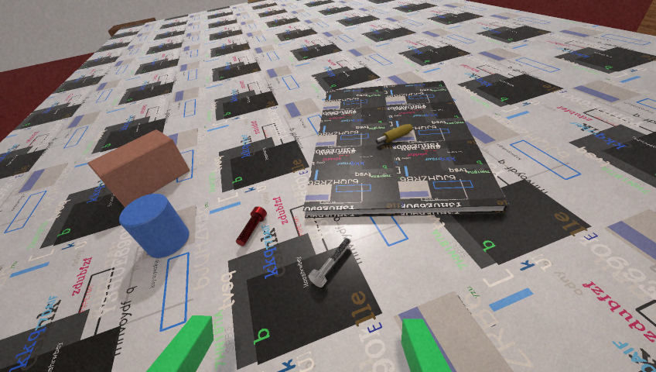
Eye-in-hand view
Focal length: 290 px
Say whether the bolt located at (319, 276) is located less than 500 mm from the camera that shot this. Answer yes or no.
yes

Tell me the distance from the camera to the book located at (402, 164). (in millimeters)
264 mm

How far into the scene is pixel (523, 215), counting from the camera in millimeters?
216 mm

